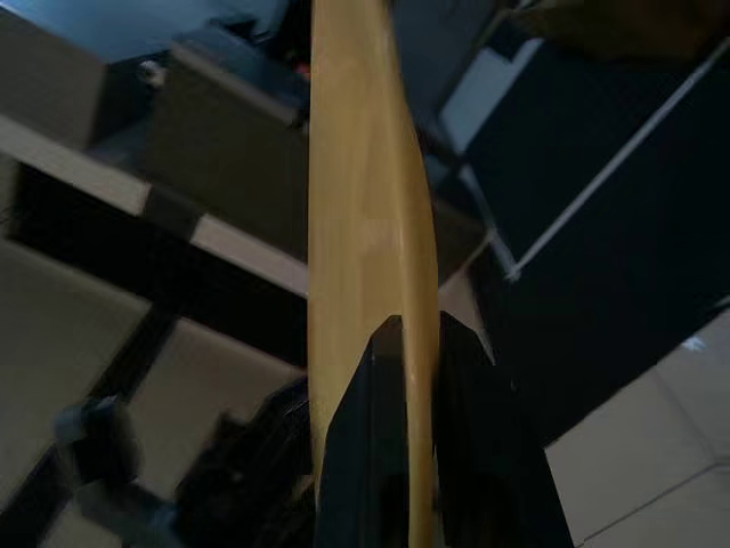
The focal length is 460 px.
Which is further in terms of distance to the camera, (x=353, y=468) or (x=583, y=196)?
(x=583, y=196)

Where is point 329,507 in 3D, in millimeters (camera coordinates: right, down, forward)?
(-5, 33, 63)

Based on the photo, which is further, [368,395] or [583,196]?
[583,196]

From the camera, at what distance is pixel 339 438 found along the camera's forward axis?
0.071 meters

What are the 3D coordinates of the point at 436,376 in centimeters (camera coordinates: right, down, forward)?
(1.2, 1.8, 7.9)

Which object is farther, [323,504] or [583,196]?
[583,196]

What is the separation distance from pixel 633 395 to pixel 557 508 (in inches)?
37.77

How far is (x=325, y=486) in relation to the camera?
6.7 cm

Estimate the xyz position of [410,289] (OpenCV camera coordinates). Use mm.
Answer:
(8, 3, 77)

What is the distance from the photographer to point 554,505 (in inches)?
2.46

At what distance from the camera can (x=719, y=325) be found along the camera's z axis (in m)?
0.791

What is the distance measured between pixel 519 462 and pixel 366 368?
0.088ft

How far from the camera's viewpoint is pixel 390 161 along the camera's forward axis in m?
0.082

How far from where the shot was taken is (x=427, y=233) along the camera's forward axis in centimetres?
8.3

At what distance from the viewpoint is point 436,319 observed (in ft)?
0.268

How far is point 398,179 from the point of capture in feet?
0.261

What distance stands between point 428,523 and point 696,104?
4.163ft

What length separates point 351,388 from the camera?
0.077 metres
